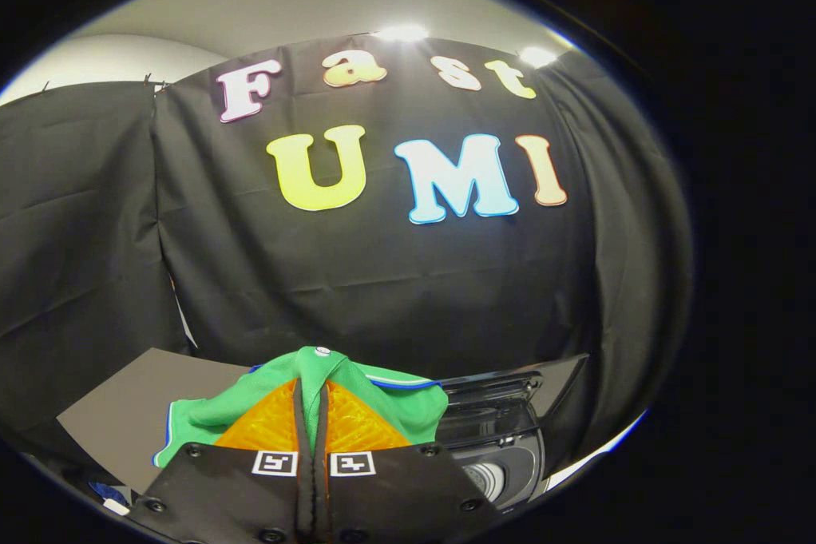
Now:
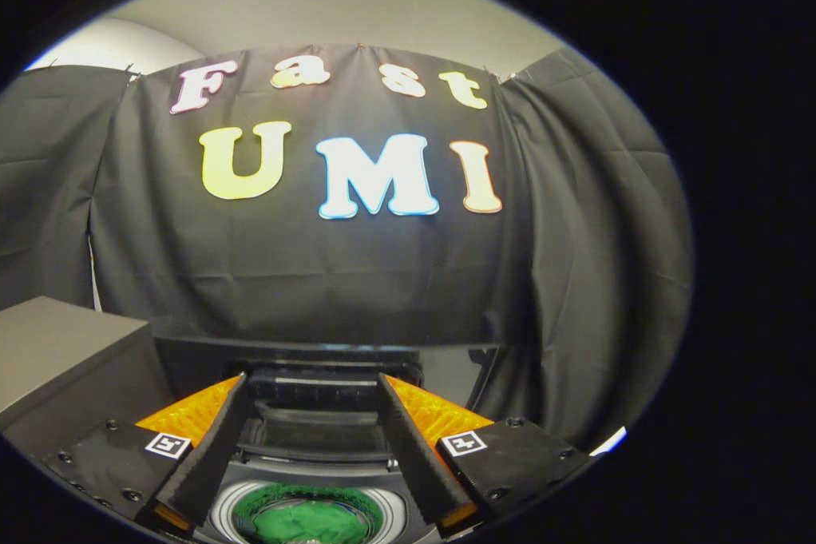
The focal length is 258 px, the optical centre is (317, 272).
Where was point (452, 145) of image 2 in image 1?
[518, 140]
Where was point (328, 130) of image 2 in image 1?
[402, 132]
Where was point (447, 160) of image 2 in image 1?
[517, 156]
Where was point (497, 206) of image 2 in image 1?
[562, 198]
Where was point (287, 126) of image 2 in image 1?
[360, 130]
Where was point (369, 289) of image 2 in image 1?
[462, 288]
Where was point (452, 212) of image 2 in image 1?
[526, 207]
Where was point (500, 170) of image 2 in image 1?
[560, 161]
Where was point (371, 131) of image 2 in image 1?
[445, 131]
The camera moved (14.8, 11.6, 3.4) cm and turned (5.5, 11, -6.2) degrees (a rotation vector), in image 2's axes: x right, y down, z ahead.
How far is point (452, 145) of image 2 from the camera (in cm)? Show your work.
Match in image 1: (518, 140)
Lens distortion: too large to triangulate
Estimated depth ≈ 68.4 cm
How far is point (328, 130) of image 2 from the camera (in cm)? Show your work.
Match in image 1: (402, 132)
Lens distortion: too large to triangulate
Estimated depth ≈ 71.8 cm
